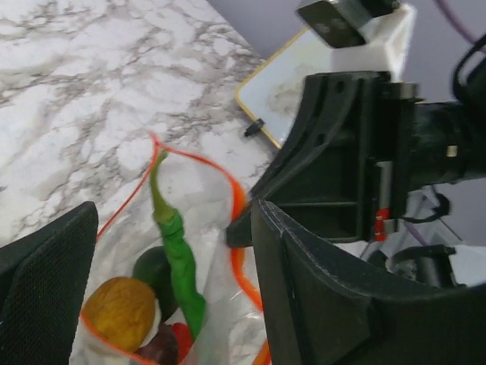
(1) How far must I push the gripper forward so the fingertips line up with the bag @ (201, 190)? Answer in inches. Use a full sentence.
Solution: Depth-wise, along the approach, the bag lies in front of the fingers by 9in.
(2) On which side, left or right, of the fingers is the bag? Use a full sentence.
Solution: To reach the bag, the hand has to go right.
